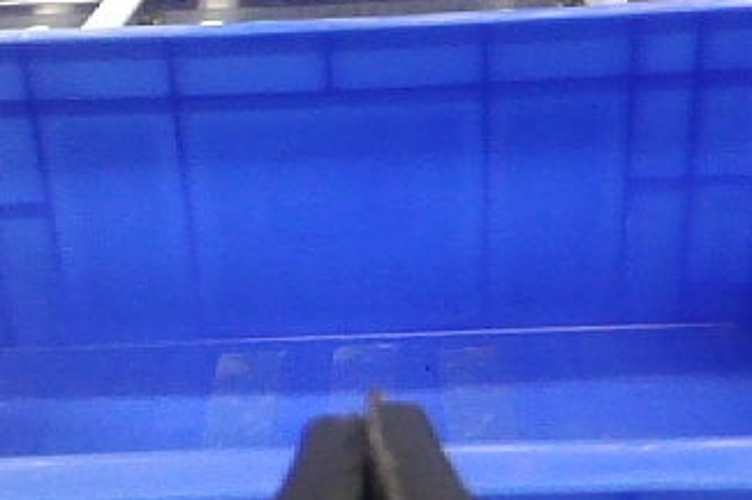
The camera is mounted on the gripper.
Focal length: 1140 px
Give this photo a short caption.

Gripper over an empty blue bin

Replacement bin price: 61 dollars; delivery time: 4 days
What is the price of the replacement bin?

The replacement bin costs 61 dollars.

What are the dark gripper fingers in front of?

They are in front of the inside of a blue plastic bin.

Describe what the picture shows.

The picture shows the inside of a blue plastic bin with ribbed-looking walls and a few faint rectangular patches near the bottom, with the dark tips of a gripper at the lower edge.

Estimate the straight-line distance from the gripper tips to the box located at (75, 482).

My estimate: 4.6 inches.

